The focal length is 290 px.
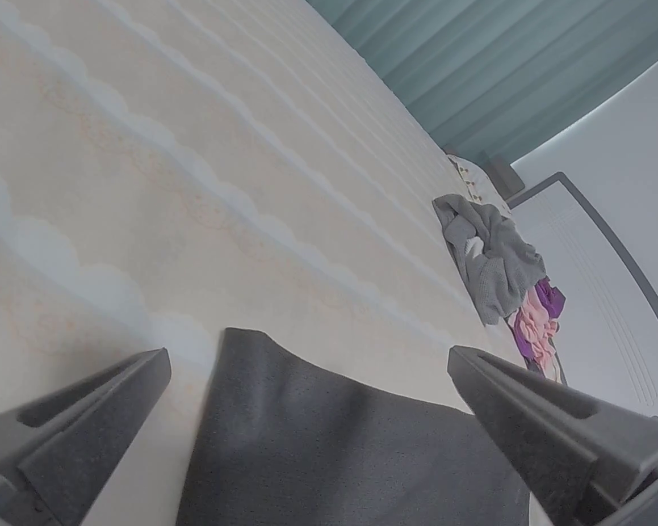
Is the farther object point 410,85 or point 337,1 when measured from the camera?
point 410,85

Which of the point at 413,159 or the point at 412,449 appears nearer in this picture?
the point at 412,449

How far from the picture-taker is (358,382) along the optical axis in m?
0.155

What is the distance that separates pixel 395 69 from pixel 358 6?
35.4cm

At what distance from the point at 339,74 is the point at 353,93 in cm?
5.5

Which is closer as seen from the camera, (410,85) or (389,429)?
(389,429)

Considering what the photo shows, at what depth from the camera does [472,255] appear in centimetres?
41.9

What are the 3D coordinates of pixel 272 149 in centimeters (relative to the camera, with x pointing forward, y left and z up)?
(19.5, 4.0, 8.0)

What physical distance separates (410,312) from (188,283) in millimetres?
186

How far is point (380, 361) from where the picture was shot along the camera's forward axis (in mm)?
184

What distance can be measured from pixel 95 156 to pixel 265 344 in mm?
106

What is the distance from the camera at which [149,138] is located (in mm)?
118

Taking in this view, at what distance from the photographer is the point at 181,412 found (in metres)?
0.089

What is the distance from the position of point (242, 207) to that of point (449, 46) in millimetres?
1522

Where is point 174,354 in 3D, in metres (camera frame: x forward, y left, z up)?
(0.095, 0.053, -0.034)

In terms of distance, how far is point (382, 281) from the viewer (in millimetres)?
231

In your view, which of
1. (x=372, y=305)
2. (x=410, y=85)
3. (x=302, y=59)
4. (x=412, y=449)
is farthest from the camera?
(x=410, y=85)

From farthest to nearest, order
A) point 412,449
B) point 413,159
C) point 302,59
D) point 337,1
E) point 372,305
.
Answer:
1. point 337,1
2. point 413,159
3. point 302,59
4. point 372,305
5. point 412,449

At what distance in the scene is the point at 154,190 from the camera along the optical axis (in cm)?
11.1

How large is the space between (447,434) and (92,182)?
0.245 metres

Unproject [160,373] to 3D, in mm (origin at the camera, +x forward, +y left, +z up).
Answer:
(85, 53, -37)

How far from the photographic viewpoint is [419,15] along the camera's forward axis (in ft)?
3.352

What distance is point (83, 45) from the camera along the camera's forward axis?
0.098 meters
